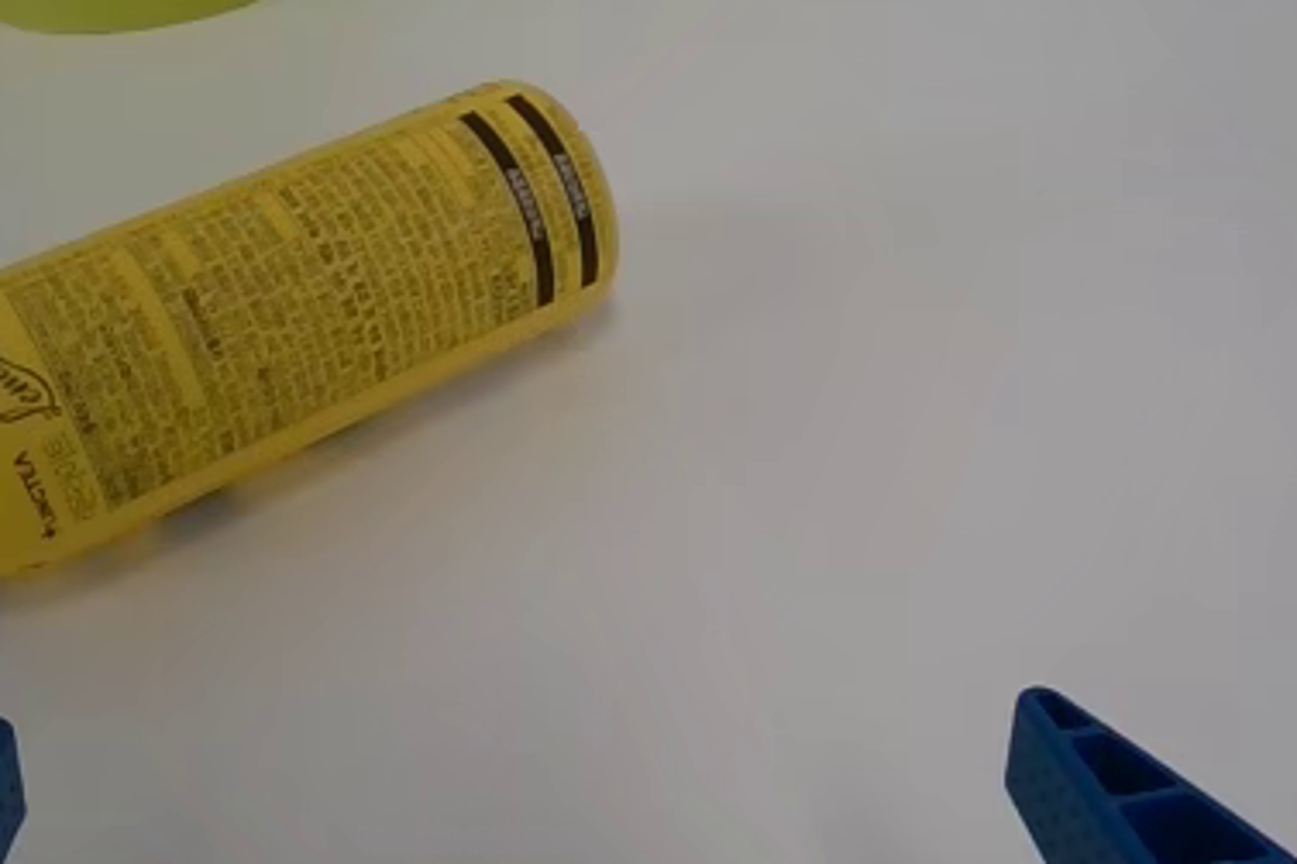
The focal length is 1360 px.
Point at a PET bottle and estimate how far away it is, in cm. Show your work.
Pixel: (215, 335)
Edges: (100, 231), (211, 498)
Size in pixels = sqrt((211 - 100)**2 + (498 - 231)**2) = 289 px
Physical size ~ 6.3 cm
Depth = focal length * physical size / size in pixels = 1360 * 6.3 / 289 = 29.6 cm
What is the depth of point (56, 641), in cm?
28.6
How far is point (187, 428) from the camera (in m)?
0.282
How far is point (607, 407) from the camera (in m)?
0.336
